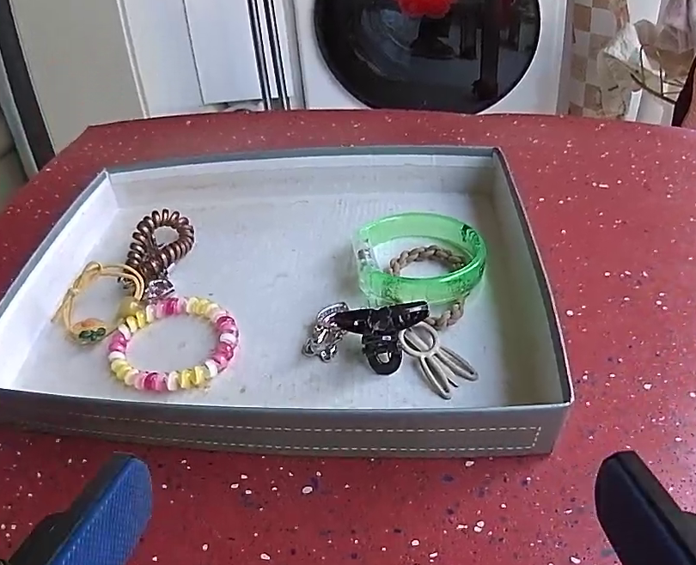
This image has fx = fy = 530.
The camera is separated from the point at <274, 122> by 48 centimeters.
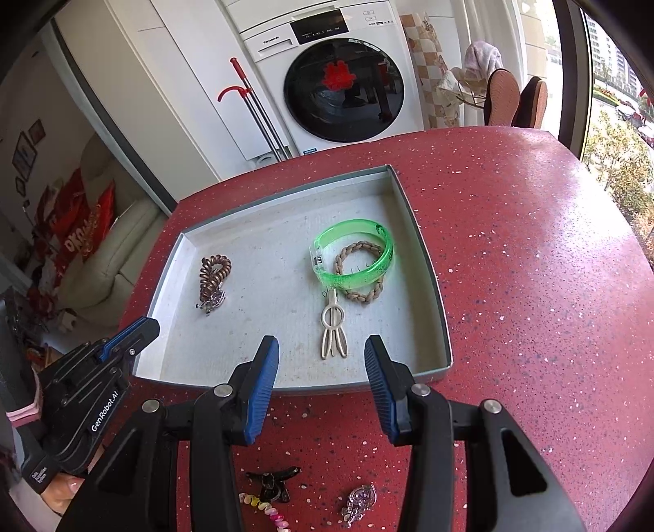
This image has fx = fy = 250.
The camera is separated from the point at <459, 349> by 16 centimeters.
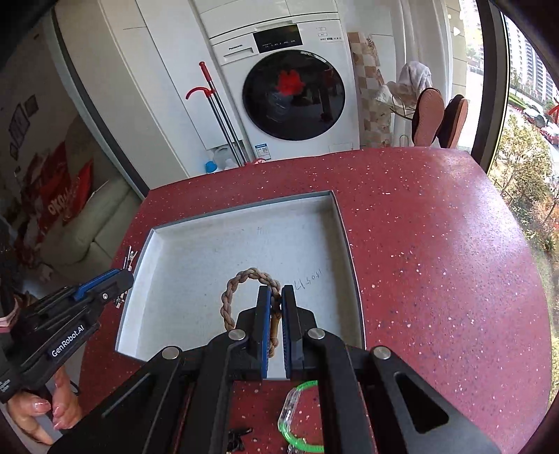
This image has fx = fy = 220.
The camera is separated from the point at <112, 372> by 21 centimeters.
